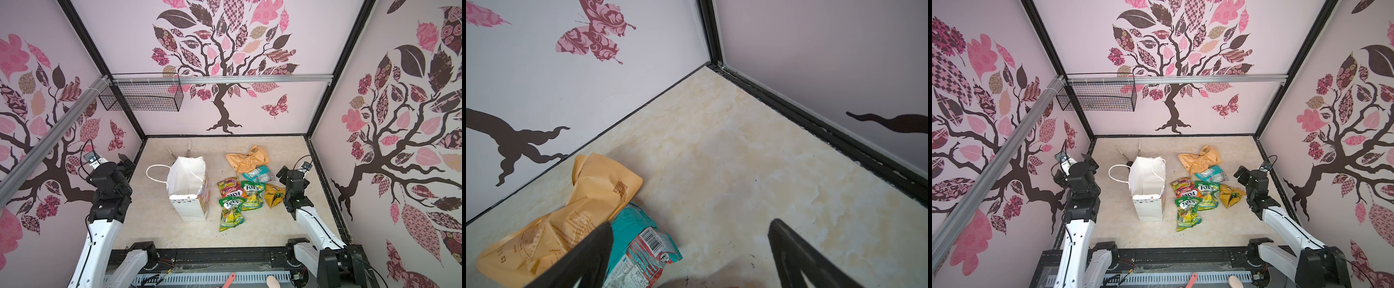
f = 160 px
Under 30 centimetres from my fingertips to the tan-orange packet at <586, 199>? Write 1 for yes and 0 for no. 1
